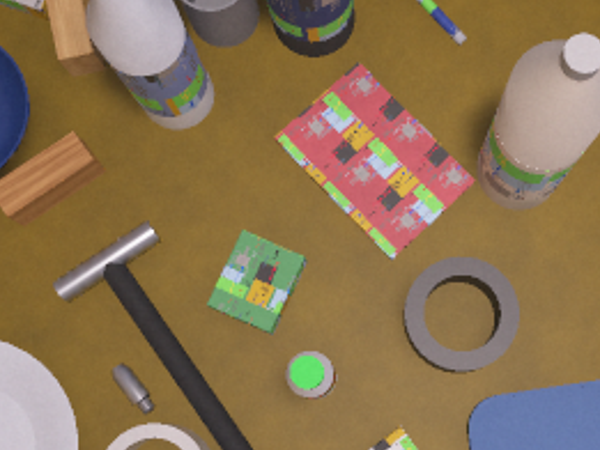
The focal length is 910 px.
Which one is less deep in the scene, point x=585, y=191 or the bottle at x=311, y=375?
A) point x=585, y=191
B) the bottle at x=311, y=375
B) the bottle at x=311, y=375
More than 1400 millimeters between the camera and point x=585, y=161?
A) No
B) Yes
A) No
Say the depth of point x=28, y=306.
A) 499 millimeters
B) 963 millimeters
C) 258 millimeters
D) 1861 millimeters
B) 963 millimeters
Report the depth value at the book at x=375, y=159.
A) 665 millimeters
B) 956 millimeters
B) 956 millimeters
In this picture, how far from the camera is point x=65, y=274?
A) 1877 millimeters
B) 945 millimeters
B) 945 millimeters
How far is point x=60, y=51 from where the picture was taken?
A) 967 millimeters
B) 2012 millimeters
A) 967 millimeters
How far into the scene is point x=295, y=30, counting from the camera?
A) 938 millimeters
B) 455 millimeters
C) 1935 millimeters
A) 938 millimeters
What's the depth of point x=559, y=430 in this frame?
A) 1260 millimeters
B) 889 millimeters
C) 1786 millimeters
B) 889 millimeters
